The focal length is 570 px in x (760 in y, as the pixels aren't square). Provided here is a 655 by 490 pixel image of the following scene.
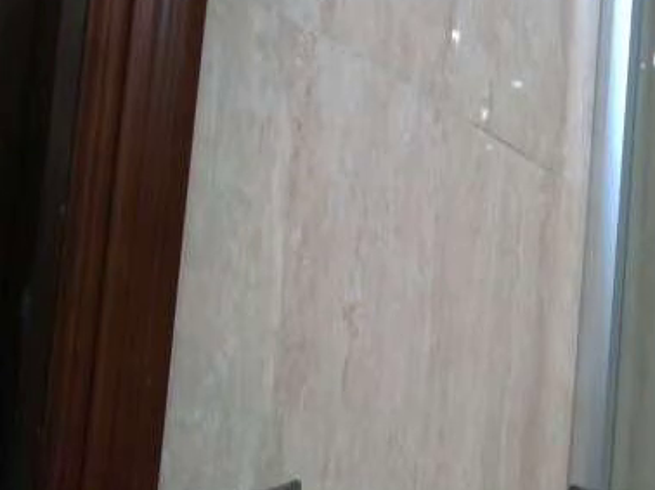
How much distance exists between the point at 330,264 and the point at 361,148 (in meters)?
0.077

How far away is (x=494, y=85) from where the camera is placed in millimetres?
558

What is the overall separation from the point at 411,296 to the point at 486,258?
10.2 centimetres

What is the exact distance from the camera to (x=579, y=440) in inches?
23.64

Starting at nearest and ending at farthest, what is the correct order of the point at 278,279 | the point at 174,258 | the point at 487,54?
1. the point at 174,258
2. the point at 278,279
3. the point at 487,54

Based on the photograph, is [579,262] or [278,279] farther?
[579,262]

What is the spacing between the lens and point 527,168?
0.581m

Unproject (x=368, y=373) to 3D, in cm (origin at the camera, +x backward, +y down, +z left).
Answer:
(-45.3, 7.8, -3.4)

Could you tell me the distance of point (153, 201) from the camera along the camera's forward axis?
35.1 cm

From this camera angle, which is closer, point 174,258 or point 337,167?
point 174,258

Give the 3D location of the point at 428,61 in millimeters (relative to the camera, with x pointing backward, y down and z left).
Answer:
(-508, -122, -92)

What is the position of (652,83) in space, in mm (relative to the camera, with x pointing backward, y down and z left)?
(-641, -146, -389)

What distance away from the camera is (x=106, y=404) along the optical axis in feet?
1.090

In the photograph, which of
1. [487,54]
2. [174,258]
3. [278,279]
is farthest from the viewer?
[487,54]

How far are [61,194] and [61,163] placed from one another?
1.5 centimetres

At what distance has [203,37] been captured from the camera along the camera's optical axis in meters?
0.373

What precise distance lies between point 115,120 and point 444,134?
282 mm

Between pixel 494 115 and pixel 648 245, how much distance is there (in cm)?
23.5

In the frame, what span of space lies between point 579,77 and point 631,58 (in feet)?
0.230

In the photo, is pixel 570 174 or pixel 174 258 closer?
pixel 174 258

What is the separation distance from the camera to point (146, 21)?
0.358 metres

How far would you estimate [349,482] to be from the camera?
0.437 meters

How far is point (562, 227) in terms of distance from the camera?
2.014 feet
